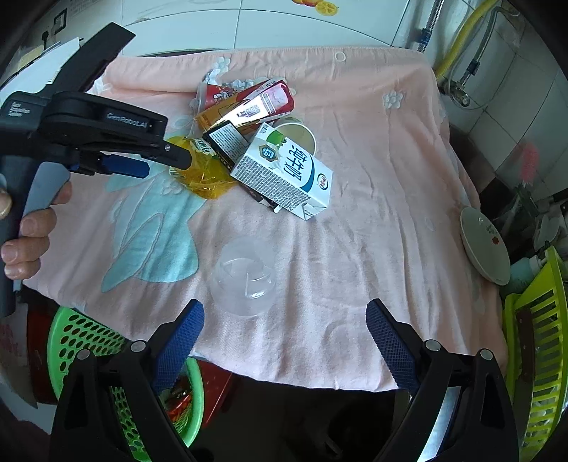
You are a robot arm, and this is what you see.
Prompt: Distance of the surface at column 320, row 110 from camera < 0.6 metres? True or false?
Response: true

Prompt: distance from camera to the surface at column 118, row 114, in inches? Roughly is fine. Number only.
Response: 3

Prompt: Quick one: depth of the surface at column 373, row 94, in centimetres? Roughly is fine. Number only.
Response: 34

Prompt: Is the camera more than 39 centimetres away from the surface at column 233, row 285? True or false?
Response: false

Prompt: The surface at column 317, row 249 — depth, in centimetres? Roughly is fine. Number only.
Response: 25

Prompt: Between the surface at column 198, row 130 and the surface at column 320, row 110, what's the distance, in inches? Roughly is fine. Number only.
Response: 11

